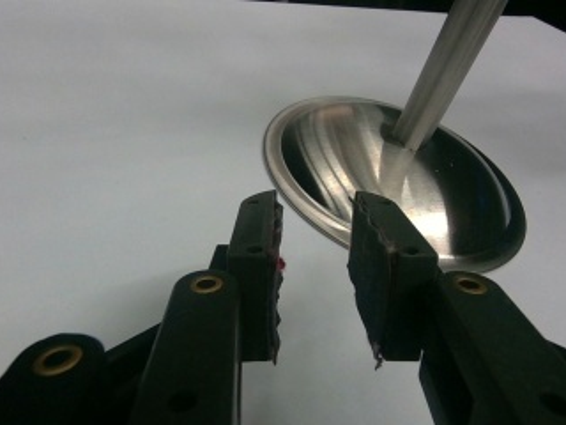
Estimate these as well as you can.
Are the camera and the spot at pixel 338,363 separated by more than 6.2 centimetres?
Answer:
yes
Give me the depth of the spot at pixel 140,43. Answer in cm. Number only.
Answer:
26.5
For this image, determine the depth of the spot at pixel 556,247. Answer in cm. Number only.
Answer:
19.8
